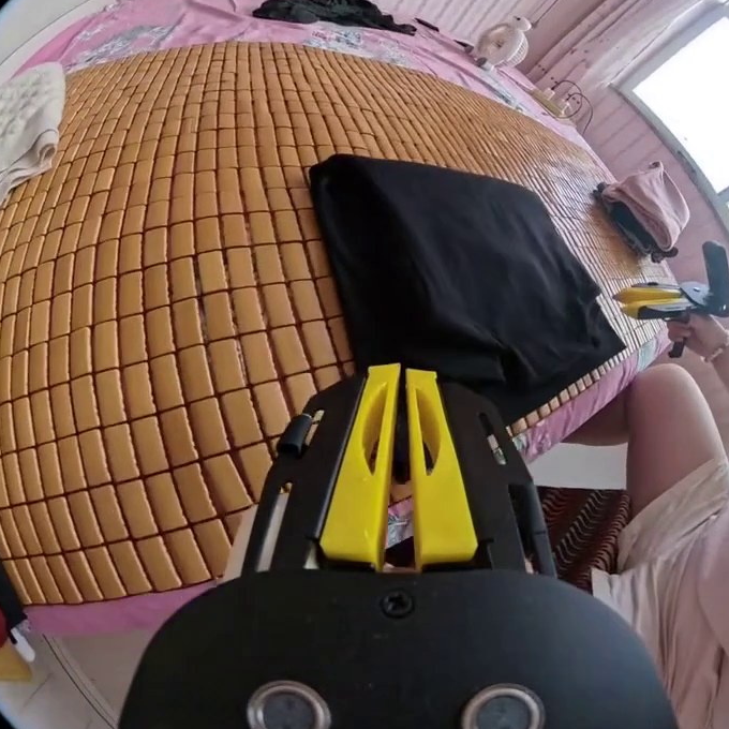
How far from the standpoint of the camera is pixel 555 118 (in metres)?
1.04

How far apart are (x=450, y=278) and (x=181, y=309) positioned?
0.29 metres

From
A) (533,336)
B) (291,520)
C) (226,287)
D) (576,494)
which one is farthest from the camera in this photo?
(576,494)

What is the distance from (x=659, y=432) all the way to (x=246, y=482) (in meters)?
0.69

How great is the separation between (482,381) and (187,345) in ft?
0.96

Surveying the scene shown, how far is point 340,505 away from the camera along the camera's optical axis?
0.07m

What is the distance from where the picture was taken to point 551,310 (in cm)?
40.3

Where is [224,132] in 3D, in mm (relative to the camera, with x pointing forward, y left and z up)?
(323, 205, 314)

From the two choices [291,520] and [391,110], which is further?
[391,110]

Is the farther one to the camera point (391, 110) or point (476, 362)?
point (391, 110)

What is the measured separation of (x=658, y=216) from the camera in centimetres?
55.3

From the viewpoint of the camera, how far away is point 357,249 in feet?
1.02

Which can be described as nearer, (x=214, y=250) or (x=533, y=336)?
(x=214, y=250)

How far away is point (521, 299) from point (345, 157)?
305 millimetres

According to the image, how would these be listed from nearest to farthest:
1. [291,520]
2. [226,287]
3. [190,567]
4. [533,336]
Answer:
1. [291,520]
2. [190,567]
3. [226,287]
4. [533,336]

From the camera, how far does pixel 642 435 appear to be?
437 mm

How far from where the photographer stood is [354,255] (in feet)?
1.01

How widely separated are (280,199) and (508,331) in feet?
1.06

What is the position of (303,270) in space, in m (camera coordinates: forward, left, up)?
(0.296, 0.062, 0.094)

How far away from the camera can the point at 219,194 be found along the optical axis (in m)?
0.29

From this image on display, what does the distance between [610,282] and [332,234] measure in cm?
66.7

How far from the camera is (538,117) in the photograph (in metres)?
0.90

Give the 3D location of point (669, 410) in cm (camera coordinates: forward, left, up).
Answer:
(40.2, -61.0, -9.4)
